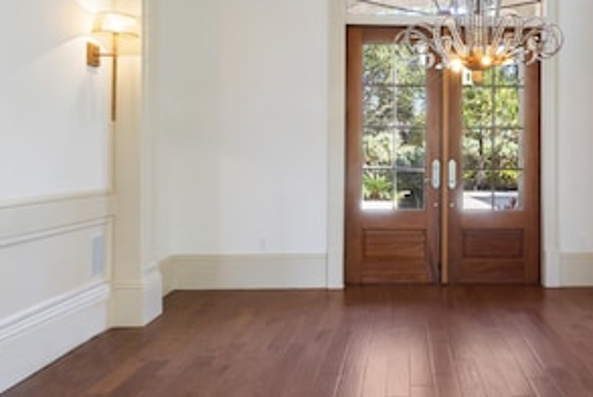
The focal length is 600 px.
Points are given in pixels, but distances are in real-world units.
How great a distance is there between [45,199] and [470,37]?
2.56 meters

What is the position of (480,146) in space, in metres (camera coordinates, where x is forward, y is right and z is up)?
(5.36, 1.73, 0.48)

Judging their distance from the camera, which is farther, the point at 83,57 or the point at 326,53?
the point at 326,53

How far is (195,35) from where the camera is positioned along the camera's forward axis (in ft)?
18.0

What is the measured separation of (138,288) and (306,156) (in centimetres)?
173

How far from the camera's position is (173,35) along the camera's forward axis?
550 cm

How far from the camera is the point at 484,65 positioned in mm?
3064

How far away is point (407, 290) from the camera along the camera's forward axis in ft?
17.4

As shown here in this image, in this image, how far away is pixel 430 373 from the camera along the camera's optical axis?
3319mm

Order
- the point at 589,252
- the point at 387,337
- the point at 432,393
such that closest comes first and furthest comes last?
the point at 432,393
the point at 387,337
the point at 589,252

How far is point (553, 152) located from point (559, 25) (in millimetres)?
1164

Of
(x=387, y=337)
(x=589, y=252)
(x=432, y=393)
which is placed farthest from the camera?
(x=589, y=252)

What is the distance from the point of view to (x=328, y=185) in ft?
17.6

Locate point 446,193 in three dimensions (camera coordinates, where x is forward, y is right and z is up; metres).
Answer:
(5.42, 1.40, 0.05)

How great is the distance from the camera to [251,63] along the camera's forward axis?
17.8ft

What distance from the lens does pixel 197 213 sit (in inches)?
220

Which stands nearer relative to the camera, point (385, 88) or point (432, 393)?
point (432, 393)

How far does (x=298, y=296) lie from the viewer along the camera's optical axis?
17.2ft

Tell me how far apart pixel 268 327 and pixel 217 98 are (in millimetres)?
2142

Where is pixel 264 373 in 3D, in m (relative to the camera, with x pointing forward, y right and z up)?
(3.52, -0.15, -0.97)

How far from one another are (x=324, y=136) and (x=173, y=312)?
6.15ft

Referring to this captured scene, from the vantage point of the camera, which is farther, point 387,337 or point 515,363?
point 387,337

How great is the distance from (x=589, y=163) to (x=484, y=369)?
2658 mm
